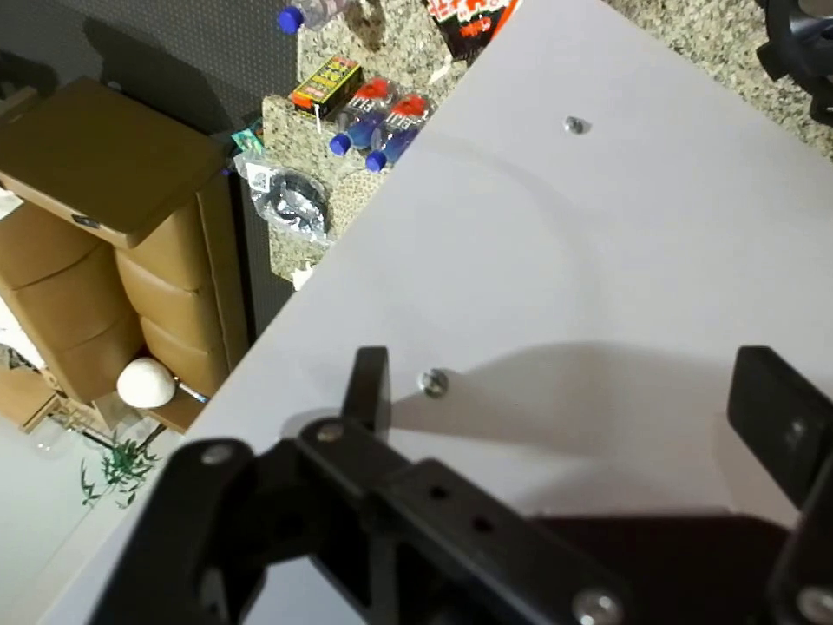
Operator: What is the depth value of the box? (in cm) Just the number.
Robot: 105.0
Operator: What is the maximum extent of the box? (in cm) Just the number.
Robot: 13.1
